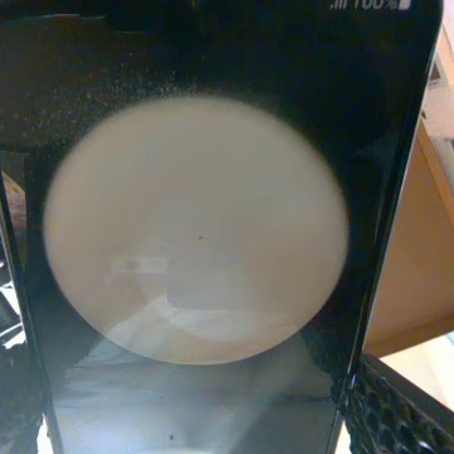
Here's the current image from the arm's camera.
Getting the TCP in line with the black phone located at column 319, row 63 takes 0.8 in to the right and 2.6 in up.
The distance from the camera to the black phone comes out to 2.6 in.
